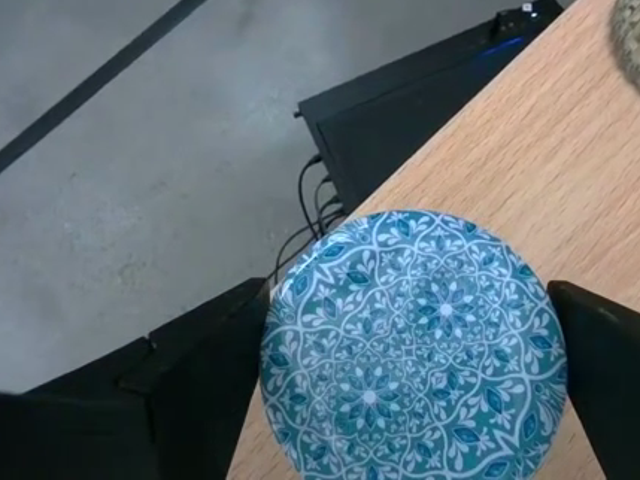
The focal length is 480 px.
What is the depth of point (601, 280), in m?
0.132
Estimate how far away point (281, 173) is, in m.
1.268
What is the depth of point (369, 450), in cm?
8.7
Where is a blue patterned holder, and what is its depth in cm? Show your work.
Pixel: (413, 346)
Edges: (261, 345), (563, 345)
Apparent span = 563 - 261 = 302 px
Real span ≈ 5.9 cm
Distance = focal length · real span / apparent span = 480 · 5.9 / 302 = 9.4 cm
